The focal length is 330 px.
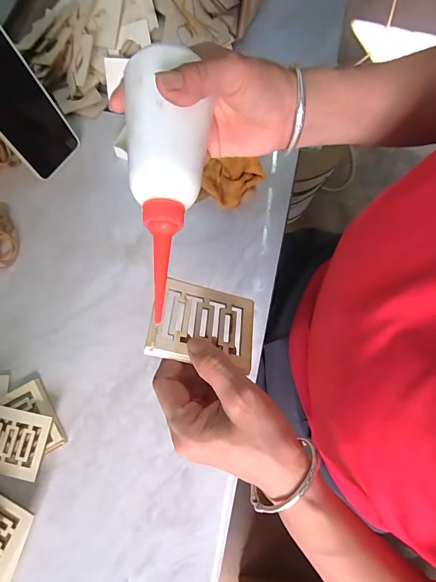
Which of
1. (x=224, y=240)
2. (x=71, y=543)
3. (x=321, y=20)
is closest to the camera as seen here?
(x=71, y=543)

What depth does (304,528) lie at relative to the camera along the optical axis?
19.9 cm

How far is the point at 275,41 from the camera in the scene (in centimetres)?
57.8

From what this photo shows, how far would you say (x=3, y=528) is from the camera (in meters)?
0.288

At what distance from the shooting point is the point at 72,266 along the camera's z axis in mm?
413

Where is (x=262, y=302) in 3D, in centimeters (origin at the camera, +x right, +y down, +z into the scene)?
(5.5, 1.6, 41.3)

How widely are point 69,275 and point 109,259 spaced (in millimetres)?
54

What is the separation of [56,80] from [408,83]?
0.485m

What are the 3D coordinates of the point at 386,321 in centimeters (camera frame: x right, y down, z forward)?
(11.1, 2.1, 22.2)

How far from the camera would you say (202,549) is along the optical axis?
0.312 metres

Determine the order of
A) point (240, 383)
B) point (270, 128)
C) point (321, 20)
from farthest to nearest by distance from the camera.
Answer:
point (321, 20) > point (270, 128) > point (240, 383)

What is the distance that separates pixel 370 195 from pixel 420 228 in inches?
42.70

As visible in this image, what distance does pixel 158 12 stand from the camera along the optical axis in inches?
19.72

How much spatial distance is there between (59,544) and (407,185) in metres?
0.451

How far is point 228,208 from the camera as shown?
1.439 feet

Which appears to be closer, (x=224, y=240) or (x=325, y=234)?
(x=224, y=240)

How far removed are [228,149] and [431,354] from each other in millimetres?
217

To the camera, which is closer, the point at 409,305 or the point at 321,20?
the point at 409,305

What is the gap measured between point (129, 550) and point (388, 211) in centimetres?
39.2

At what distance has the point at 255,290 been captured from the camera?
41.9cm

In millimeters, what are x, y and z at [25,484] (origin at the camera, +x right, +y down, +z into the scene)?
(-204, 205, 316)

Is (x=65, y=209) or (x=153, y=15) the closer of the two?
(x=65, y=209)

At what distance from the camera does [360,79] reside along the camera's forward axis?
0.280 m
